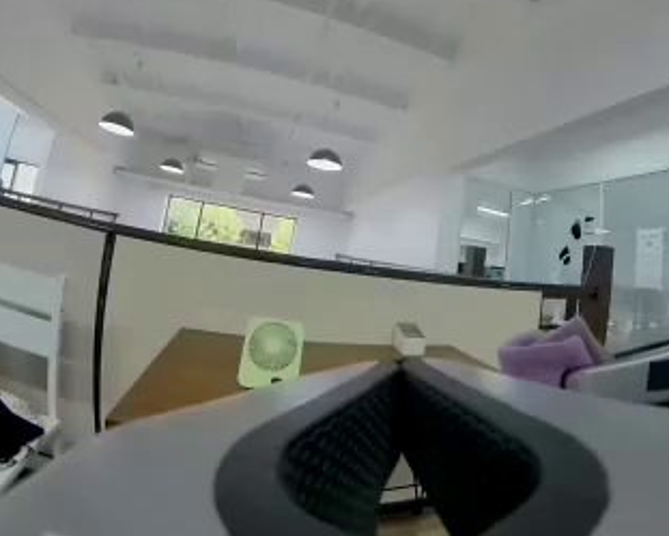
- nearer to lens (the surface at (177,115) / the surface at (435,252)): the surface at (435,252)
- distant one of the surface at (252,3), the surface at (147,110): the surface at (147,110)
- distance from camera to the surface at (317,306): 4 ft
- d(the surface at (147,110), the surface at (252,3)): 11 ft
- the surface at (207,29) observed depth: 12 ft
- dist the surface at (435,252) to the surface at (457,48): 9 ft
